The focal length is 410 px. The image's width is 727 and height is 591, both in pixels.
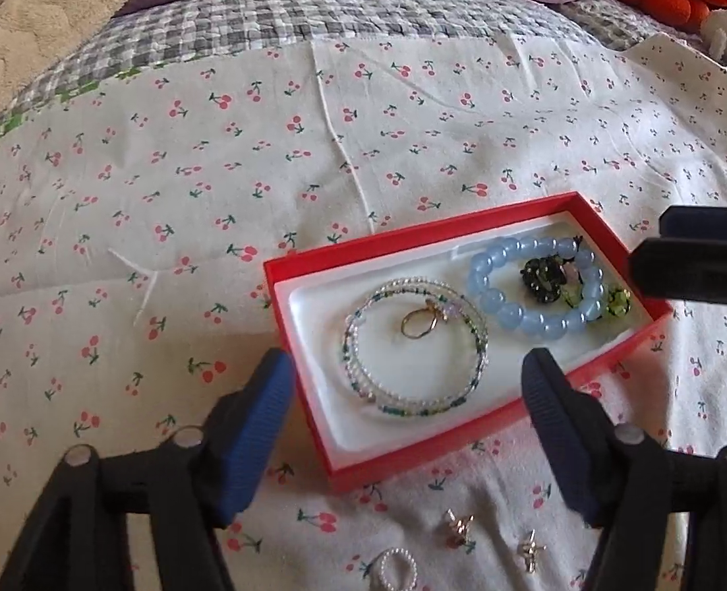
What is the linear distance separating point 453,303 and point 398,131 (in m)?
0.178

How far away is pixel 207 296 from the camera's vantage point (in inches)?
8.20

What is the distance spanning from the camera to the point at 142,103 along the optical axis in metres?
0.265

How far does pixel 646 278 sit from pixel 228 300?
0.192 m

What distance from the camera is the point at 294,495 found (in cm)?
16.4

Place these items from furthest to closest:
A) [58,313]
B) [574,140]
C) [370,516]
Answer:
[574,140], [58,313], [370,516]

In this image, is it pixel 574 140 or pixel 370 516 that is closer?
pixel 370 516

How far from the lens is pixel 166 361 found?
186mm

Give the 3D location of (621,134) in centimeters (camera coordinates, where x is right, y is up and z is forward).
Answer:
(25.2, 15.5, 31.7)

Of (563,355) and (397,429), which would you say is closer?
(397,429)

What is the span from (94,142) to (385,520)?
32.9 centimetres

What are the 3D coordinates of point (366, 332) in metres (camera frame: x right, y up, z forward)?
(0.001, -0.016, 0.175)

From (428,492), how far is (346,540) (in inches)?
1.67

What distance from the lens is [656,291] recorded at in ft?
0.329

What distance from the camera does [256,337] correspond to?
0.673 feet

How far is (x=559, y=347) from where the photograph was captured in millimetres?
173

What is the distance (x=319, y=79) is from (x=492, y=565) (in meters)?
0.349

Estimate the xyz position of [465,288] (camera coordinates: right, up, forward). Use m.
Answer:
(0.048, 0.003, 0.189)

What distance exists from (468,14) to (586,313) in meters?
0.394

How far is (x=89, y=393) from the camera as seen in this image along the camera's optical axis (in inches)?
6.90

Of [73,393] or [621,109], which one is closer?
[73,393]

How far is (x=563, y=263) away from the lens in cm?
19.8

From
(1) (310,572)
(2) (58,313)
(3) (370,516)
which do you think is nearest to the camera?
(1) (310,572)
